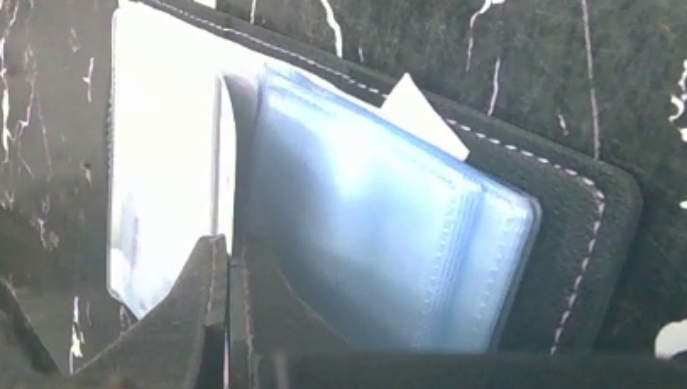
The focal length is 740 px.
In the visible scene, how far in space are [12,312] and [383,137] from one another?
121 mm

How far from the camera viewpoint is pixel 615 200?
0.105m

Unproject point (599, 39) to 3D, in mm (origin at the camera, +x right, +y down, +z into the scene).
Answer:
(36, -22, 108)

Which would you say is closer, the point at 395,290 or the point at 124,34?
the point at 395,290

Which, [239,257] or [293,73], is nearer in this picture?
[239,257]

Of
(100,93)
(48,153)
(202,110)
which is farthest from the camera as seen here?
(48,153)

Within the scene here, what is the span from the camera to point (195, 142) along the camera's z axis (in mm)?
175

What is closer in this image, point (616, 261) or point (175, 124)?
point (616, 261)

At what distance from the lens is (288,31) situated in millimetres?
159

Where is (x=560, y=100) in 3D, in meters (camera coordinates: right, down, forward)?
(0.032, -0.014, 0.114)

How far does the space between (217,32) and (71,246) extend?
0.142 metres

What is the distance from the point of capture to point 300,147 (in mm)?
147

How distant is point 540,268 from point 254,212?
2.64 inches

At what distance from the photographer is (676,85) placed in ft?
0.333

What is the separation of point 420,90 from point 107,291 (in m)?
0.162

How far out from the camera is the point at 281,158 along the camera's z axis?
15.1 centimetres

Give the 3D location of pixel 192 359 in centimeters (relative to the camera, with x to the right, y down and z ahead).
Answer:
(-1.7, 1.8, 8.1)

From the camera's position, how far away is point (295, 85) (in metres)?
0.146

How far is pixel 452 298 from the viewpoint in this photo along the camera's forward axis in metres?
0.121

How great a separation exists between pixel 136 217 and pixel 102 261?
0.053 meters

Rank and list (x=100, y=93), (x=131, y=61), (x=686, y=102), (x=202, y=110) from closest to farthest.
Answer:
(x=686, y=102), (x=202, y=110), (x=131, y=61), (x=100, y=93)

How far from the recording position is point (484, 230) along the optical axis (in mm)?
116

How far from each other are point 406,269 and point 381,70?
1.51 inches
